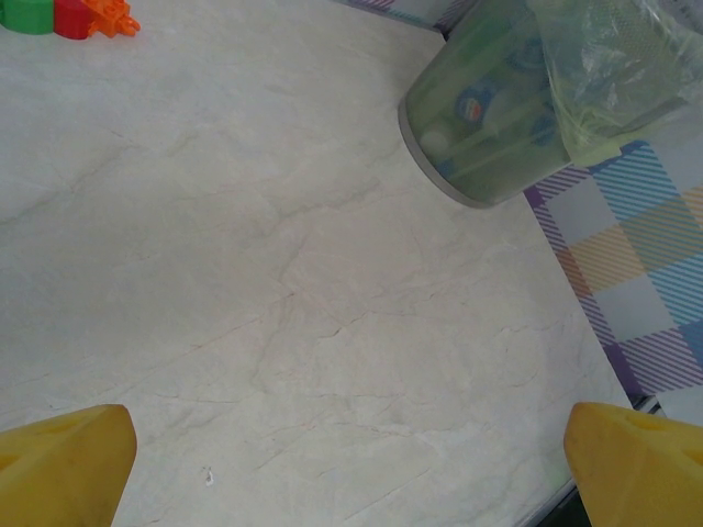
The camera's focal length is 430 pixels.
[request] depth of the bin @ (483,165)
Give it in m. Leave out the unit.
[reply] 0.528
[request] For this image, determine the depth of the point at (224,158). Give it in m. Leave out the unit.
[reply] 0.409
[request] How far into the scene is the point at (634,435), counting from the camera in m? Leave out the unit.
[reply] 0.073
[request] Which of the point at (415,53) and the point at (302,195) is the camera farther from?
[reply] point at (415,53)
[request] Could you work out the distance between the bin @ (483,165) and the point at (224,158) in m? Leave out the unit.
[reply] 0.310
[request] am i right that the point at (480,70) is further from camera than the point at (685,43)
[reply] yep
